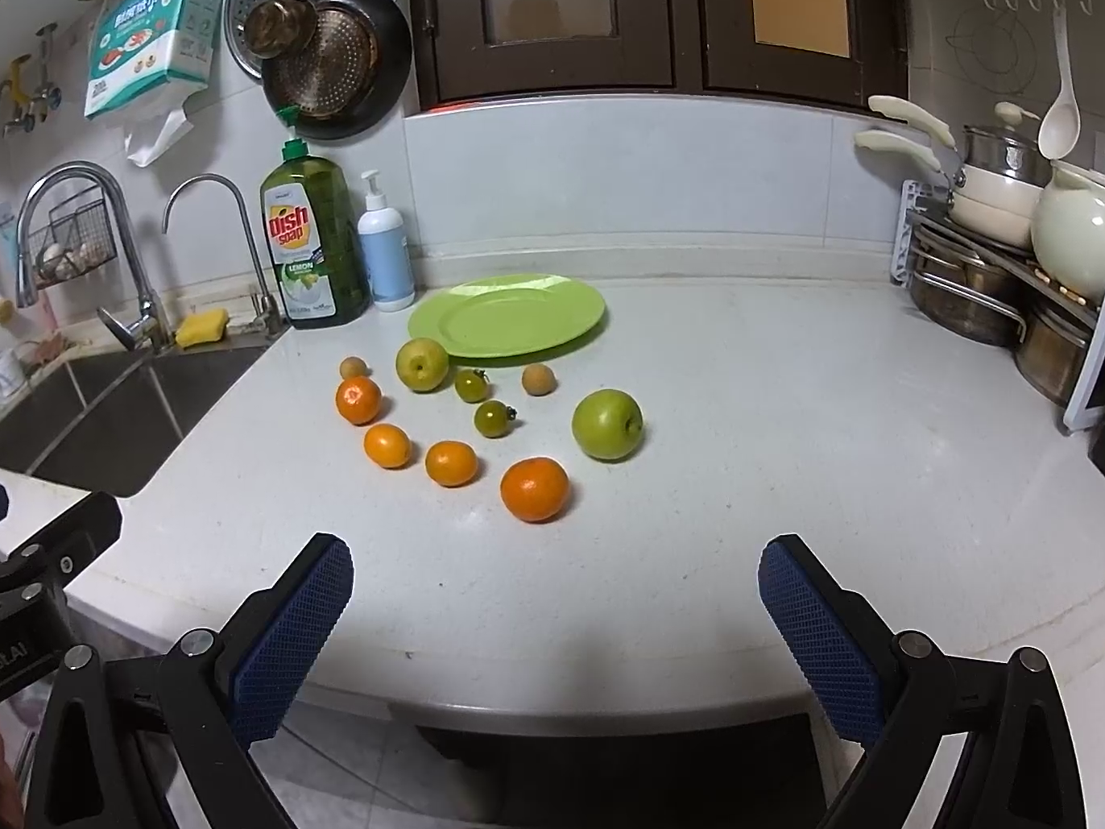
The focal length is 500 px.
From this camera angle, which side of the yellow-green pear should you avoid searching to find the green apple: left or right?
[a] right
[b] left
[b]
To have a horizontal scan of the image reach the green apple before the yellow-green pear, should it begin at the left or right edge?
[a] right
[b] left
[a]
